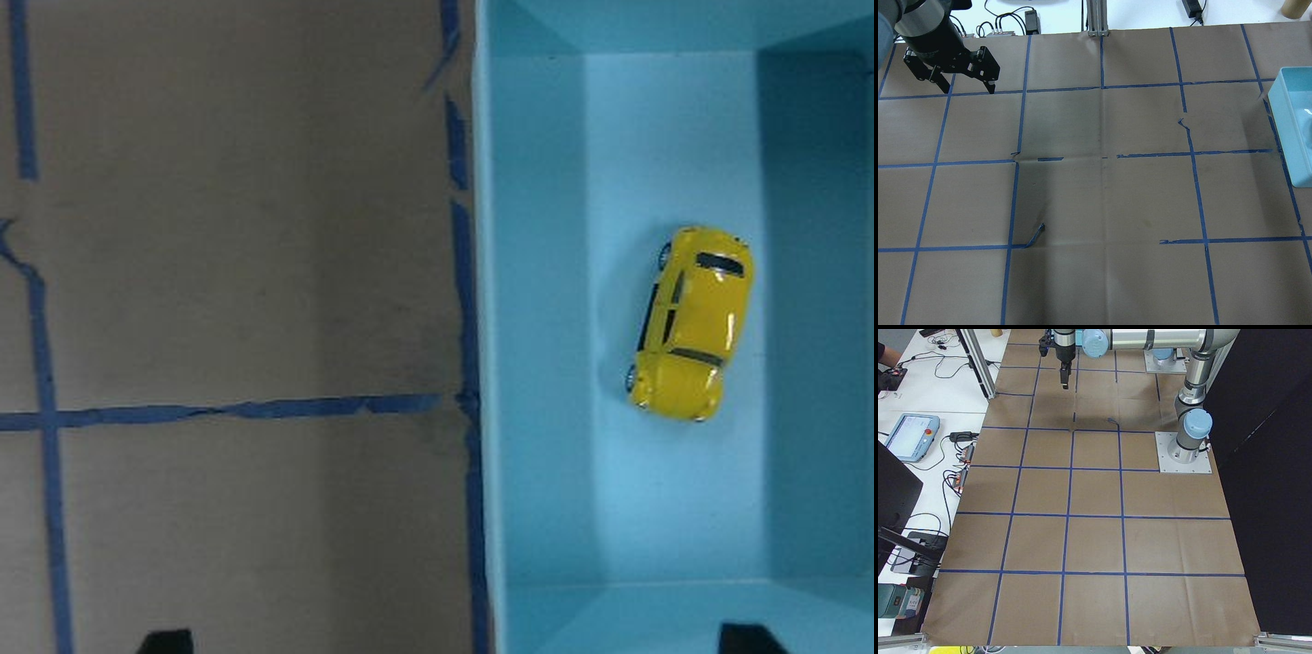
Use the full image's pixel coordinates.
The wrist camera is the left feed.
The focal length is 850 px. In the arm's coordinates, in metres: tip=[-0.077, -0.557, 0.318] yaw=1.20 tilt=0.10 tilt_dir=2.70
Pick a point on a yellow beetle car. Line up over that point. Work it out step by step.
Yellow beetle car: at (687, 321)
Where the gripper would land: (407, 444)
Error right in the image ≈ 0.145 m
Error up in the image ≈ 0.066 m
Image right, in the arm's axes = (cos(yaw), sin(yaw)) = (cos(1.20), sin(1.20)) = (0.362, 0.932)
Image up, in the arm's axes = (-sin(yaw), cos(yaw)) = (-0.932, 0.362)
Move = error right × image right + error up × image up = 0.145 × (0.362, 0.932) + 0.066 × (-0.932, 0.362) = (-0.009, 0.159) m
Goal = tip + move = (-0.077, -0.557) + (-0.009, 0.159) = (-0.086, -0.398) m
Length of the move = √((-0.009)² + 0.159²) = 0.159 m
Already lined up (within 0.02 m)? 0.159 ≥ 0.02, so no
